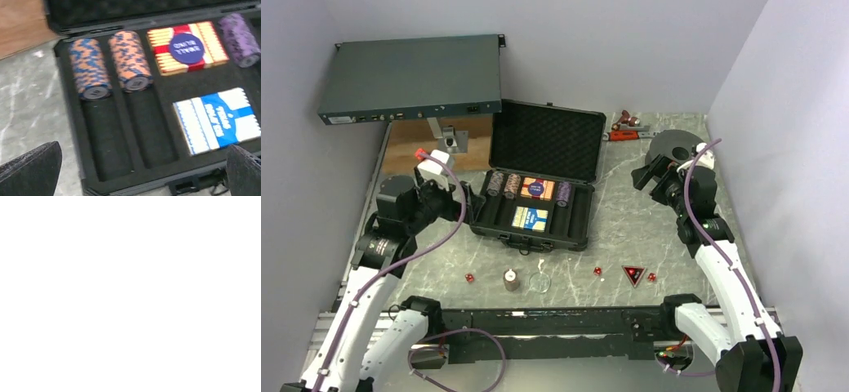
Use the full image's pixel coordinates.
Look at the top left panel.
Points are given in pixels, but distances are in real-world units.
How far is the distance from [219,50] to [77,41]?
181 millimetres

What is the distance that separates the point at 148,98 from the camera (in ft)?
1.25

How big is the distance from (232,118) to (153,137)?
0.315ft

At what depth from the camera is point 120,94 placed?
0.36 m

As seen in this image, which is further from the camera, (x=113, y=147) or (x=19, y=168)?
(x=113, y=147)

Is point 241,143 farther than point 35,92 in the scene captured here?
No

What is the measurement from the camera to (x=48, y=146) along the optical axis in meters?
0.14

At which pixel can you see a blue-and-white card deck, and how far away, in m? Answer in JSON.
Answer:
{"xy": [216, 121], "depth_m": 0.342}

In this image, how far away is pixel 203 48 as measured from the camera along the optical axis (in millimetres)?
386

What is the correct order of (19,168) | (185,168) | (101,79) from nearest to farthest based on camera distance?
(19,168) → (185,168) → (101,79)

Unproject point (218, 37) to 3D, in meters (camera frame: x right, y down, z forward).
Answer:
(0.118, -0.080, 0.399)

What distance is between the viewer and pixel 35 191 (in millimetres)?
120

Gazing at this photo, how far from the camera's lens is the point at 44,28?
44.7 centimetres

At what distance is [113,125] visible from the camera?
36.6 cm

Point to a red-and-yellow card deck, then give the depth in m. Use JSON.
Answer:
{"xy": [212, 45], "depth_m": 0.392}

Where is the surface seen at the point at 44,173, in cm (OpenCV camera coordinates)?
(-3.7, 3.3, 13.1)

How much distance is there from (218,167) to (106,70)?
17.5cm

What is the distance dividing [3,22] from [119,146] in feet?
0.82

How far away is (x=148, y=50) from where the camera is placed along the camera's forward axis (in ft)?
1.28
